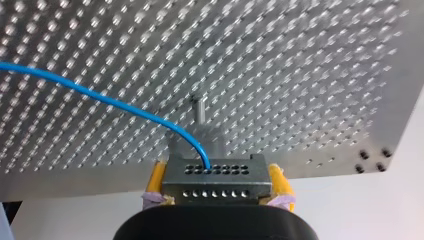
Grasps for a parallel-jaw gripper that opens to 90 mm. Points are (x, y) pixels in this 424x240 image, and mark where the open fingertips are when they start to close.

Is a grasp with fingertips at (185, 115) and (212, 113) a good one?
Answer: Yes

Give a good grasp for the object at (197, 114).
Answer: [[183, 110], [214, 111]]

